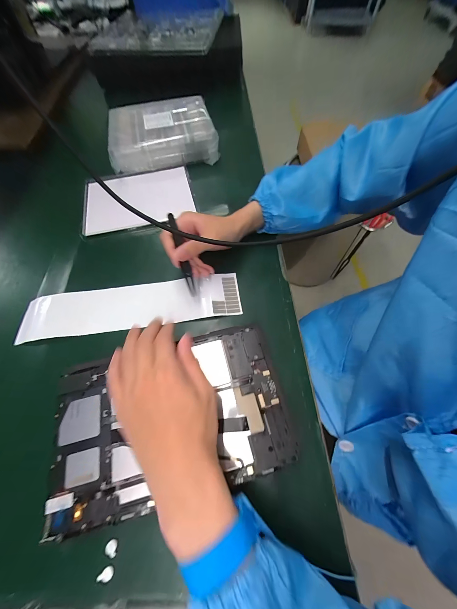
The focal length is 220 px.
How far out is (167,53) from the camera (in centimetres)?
55.8

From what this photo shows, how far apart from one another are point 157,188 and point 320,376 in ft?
1.601

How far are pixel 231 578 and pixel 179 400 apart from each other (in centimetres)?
10.9

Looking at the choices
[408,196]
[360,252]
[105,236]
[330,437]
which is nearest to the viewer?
[408,196]

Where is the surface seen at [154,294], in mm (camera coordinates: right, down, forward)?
(-115, -15, 339)

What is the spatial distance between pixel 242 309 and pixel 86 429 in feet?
0.755

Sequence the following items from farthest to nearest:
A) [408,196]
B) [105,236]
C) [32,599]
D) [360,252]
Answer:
[360,252]
[105,236]
[32,599]
[408,196]

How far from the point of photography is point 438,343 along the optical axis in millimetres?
204

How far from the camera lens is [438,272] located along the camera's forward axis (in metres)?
0.201

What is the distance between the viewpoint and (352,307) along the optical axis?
0.411 m

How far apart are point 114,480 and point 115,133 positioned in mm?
595

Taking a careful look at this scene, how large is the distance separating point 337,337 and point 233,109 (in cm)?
70.4

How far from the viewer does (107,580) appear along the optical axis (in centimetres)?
19.6

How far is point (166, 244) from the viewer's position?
28.9cm

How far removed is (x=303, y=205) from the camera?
340mm

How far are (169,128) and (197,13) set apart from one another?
550mm

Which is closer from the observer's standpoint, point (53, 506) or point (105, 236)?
point (53, 506)

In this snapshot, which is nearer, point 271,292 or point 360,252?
point 271,292

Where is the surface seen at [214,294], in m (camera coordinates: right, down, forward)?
(-0.020, -0.014, 0.325)

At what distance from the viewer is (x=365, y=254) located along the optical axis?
103.3 centimetres

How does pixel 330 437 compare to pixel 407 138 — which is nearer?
pixel 407 138

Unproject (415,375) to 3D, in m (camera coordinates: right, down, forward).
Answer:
(0.192, 0.073, 0.224)

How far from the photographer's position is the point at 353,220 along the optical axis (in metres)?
0.193
